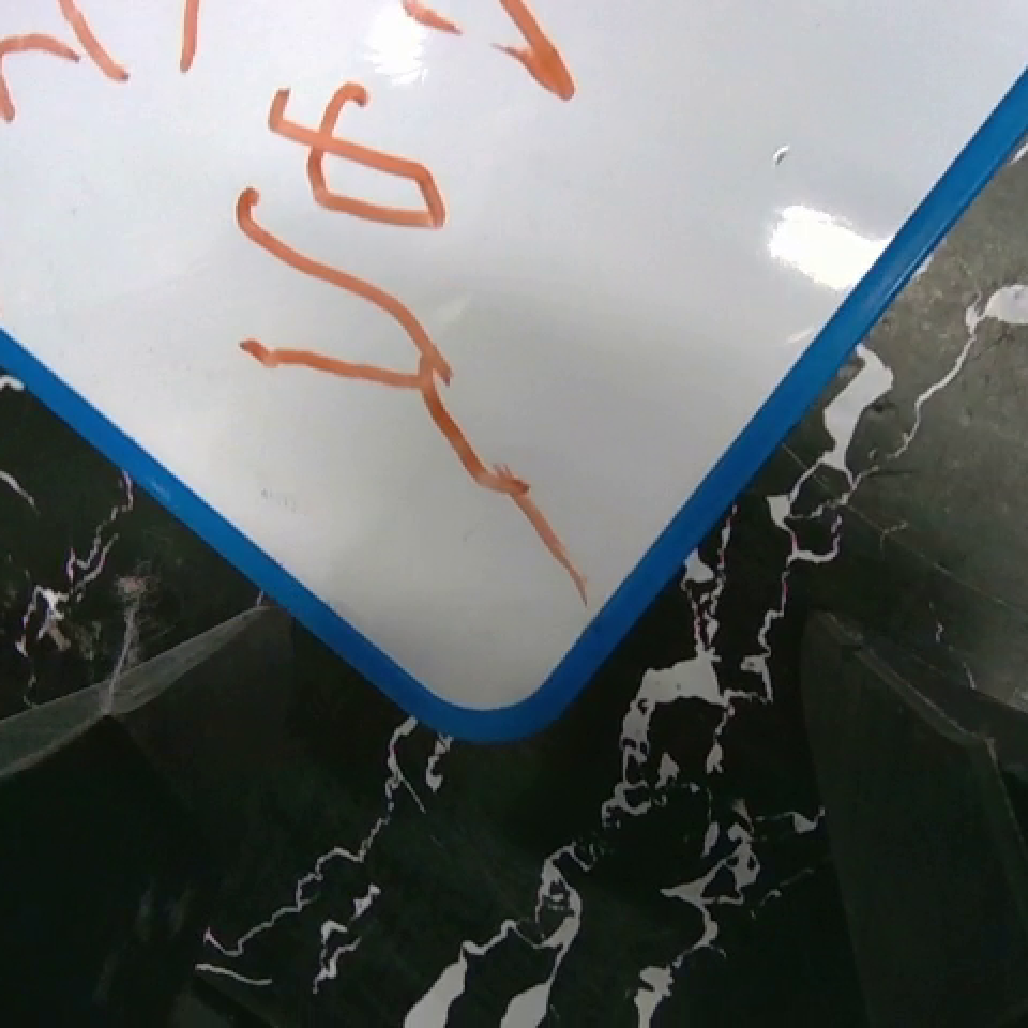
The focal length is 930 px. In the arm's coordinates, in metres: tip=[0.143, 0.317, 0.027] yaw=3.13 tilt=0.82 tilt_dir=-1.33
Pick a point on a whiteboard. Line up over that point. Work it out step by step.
Whiteboard: pixel (437, 266)
Going straight down, the gripper lands at: (558, 620)
Error right in the picture ≈ -0.020 m
Error up in the picture ≈ 0.060 m
Picture right, in the arm's axes = (cos(yaw), sin(yaw)) = (cos(3.13), sin(3.13)) = (-1.000, 0.012)
Picture up, in the arm's axes = (-sin(yaw), cos(yaw)) = (-0.012, -1.000)
Move = error right * picture right + error up * picture up = -0.020 * (-1.000, 0.012) + 0.060 * (-0.012, -1.000) = (0.019, -0.060) m
Goal = tip + move = (0.143, 0.317) + (0.019, -0.060) = (0.162, 0.257) m
Length of the move = sqrt(0.019^2 + (-0.060)^2) = 0.063 m
Already lined up (within 0.02 m)? 0.063 >= 0.02, so no
